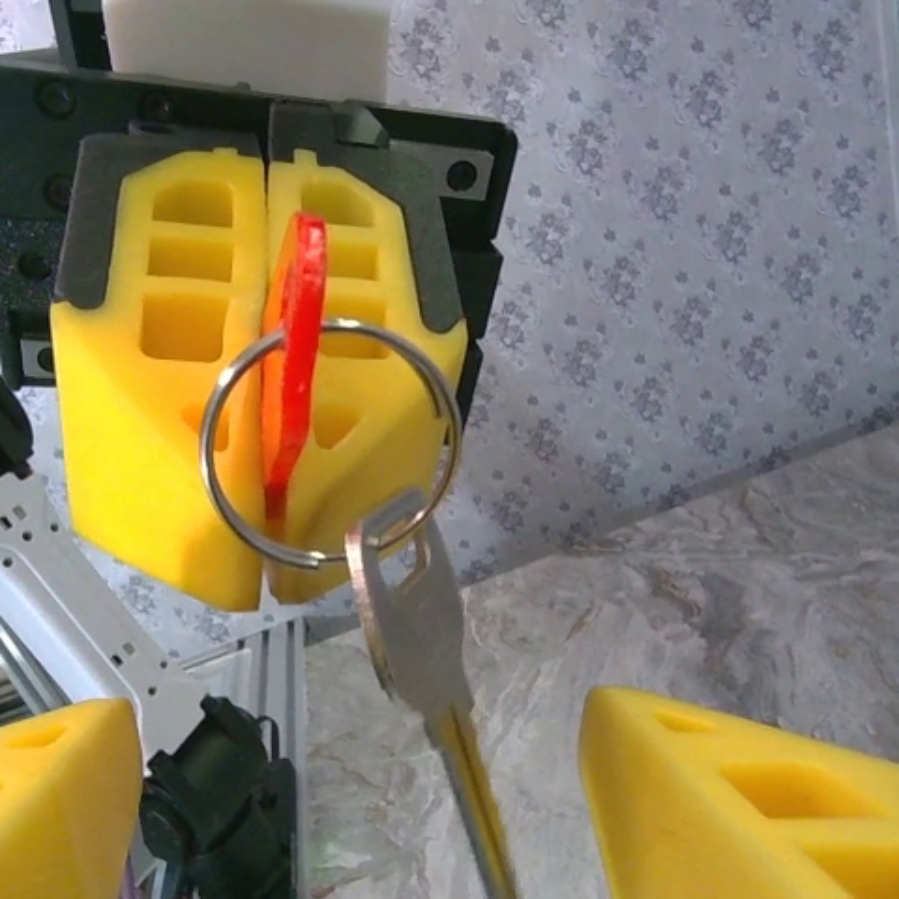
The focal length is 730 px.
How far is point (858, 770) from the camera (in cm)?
6.8
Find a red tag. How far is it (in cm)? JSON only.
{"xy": [300, 276], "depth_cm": 5.9}
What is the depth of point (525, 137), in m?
0.663
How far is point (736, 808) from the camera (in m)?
0.062
